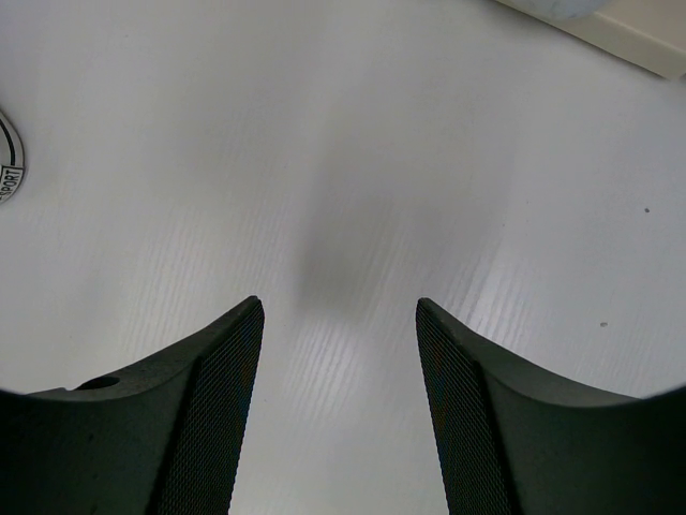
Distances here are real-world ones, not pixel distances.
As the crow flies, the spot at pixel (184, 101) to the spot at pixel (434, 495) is 0.292 metres.
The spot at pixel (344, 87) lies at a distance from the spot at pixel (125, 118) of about 0.140 metres.
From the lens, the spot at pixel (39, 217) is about 0.271 metres away.
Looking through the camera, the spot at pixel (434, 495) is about 0.261 metres away.
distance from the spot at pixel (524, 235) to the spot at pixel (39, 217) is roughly 0.308 metres
